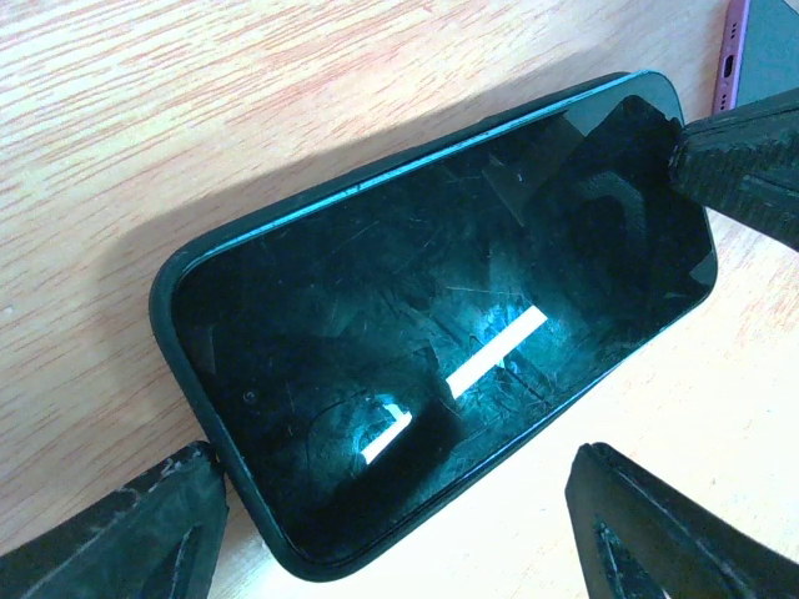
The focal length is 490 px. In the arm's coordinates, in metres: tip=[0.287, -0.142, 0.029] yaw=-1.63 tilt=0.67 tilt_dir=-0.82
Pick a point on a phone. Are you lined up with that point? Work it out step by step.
Phone: pixel (370, 337)
Where the gripper would land if lowered vertically: (375, 454)
Error right in the picture ≈ -0.002 m
Error up in the picture ≈ 0.025 m
Picture right, in the arm's axes = (cos(yaw), sin(yaw)) = (cos(-1.63), sin(-1.63)) = (-0.059, -0.998)
Picture up, in the arm's axes = (-sin(yaw), cos(yaw)) = (0.998, -0.059)
Move = error right × picture right + error up × picture up = -0.002 × (-0.059, -0.998) + 0.025 × (0.998, -0.059) = (0.025, 0.001) m
Goal = tip + move = (0.287, -0.142) + (0.025, 0.001) = (0.312, -0.141) m
Distance to move = √(0.025² + 0.001²) = 0.025 m
Lined up (within 0.02 m)? 0.025 ≥ 0.02, so no
